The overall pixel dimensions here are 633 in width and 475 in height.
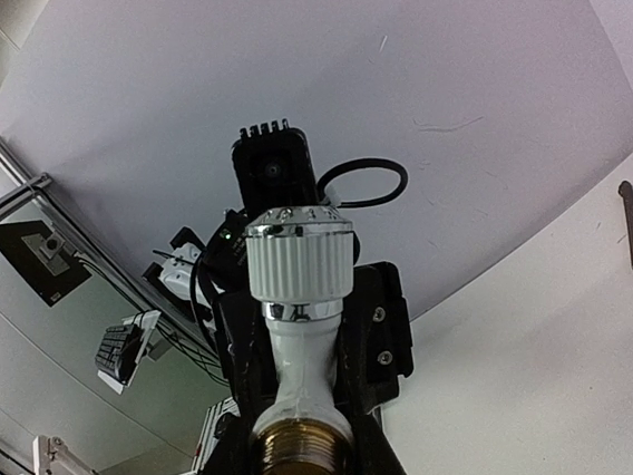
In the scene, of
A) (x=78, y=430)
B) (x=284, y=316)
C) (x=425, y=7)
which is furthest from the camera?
(x=78, y=430)

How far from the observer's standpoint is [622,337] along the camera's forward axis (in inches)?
15.70

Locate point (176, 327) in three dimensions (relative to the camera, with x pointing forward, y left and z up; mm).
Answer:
(821, 318, -205)

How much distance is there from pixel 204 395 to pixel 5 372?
4.178 ft

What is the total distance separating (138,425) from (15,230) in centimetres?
144.7

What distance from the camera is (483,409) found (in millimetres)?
497

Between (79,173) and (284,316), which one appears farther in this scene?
(79,173)

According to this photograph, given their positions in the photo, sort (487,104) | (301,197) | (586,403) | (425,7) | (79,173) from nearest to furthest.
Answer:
(301,197), (586,403), (425,7), (487,104), (79,173)

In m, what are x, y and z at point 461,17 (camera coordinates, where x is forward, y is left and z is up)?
(0.528, -0.240, 0.359)

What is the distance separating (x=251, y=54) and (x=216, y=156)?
188 mm

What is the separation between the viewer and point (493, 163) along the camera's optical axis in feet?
2.085

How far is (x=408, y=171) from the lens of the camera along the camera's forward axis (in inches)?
25.64

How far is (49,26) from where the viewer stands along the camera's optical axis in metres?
0.527

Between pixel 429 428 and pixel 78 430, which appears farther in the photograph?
pixel 78 430

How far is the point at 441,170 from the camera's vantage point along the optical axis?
64.7cm

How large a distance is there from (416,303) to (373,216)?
216mm

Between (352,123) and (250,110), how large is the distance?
0.172 m

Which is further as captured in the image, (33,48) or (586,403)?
(33,48)

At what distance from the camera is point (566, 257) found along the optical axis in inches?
22.50

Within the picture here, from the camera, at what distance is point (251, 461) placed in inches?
2.86

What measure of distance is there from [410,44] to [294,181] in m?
0.495

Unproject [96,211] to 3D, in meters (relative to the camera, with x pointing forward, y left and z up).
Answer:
(0.703, 0.454, 0.054)

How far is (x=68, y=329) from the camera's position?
1.391m
